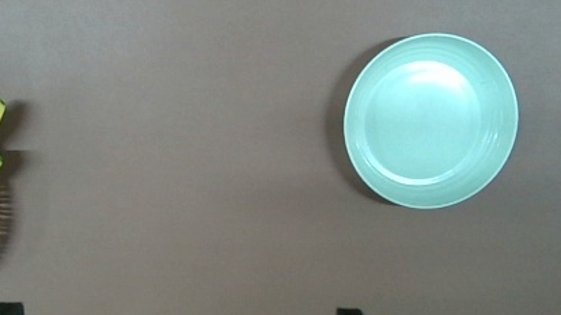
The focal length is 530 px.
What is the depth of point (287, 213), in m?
0.626
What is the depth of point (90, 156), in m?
0.613
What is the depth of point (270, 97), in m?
0.606
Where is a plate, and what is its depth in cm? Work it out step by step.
Location: (431, 109)
Opposite edges: (344, 120), (518, 120)
Apparent size = 518 − 344 = 174 px
Physical size ≈ 19.7 cm
Distance from the camera = focal length × physical size / apparent size = 530 × 19.7 / 174 = 60.0 cm
